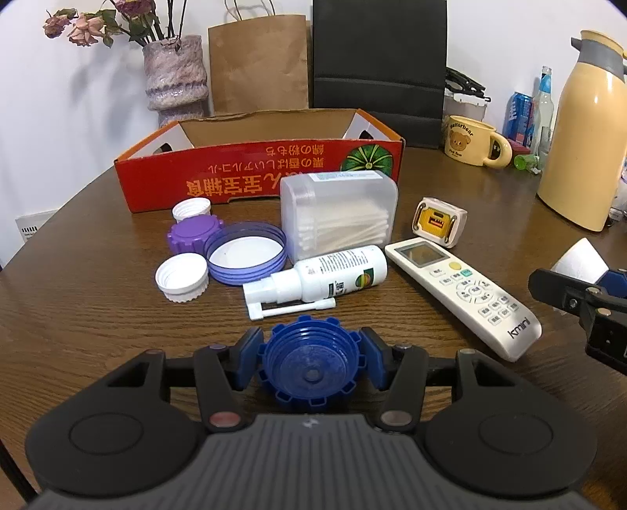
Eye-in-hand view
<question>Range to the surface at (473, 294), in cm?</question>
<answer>17.5 cm</answer>
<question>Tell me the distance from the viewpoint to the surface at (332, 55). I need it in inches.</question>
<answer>17.1 in</answer>
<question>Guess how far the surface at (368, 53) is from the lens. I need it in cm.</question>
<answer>42.8 cm</answer>
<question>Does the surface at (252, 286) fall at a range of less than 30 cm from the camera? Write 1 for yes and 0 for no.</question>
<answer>1</answer>
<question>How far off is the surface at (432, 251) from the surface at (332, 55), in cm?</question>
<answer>42.4 cm</answer>
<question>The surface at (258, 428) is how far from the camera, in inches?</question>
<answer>2.2 in</answer>
